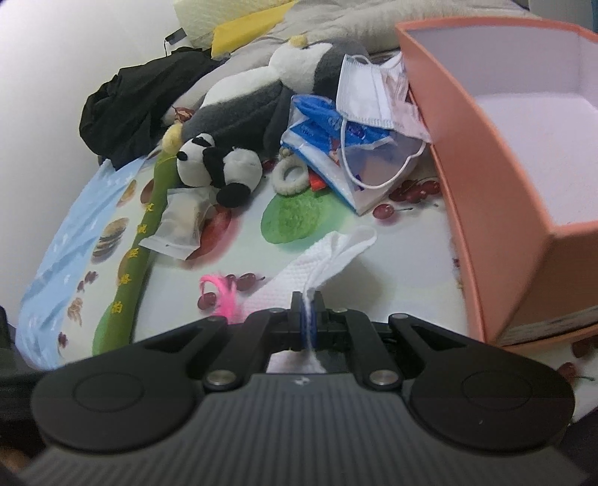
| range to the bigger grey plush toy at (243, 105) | 32.3cm. |
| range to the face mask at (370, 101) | 23.4cm. |
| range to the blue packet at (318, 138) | 28.1cm. |
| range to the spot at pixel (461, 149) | 12.8cm. |
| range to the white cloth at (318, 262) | 15.7cm. |
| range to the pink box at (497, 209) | 8.7cm. |
